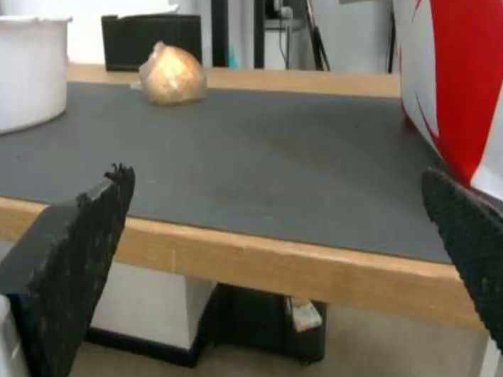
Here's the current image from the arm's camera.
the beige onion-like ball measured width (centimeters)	9
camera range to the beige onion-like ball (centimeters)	49
